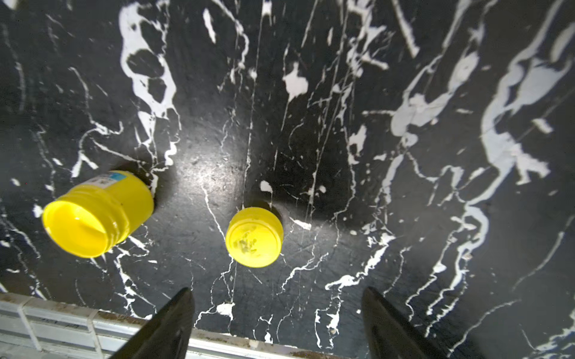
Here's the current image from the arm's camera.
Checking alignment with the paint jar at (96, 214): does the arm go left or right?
Left.
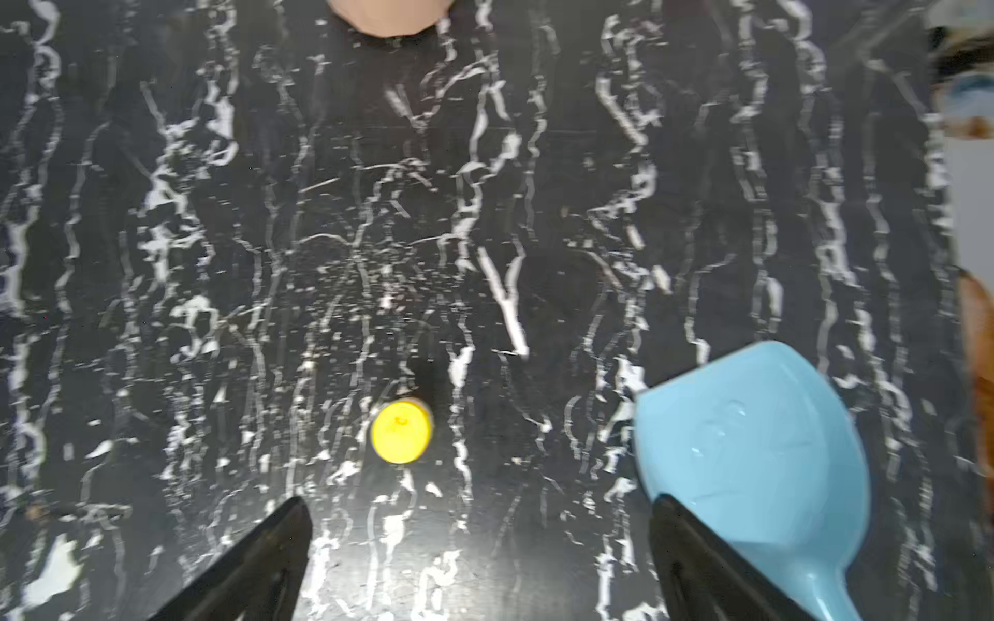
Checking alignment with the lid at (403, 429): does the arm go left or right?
Left.
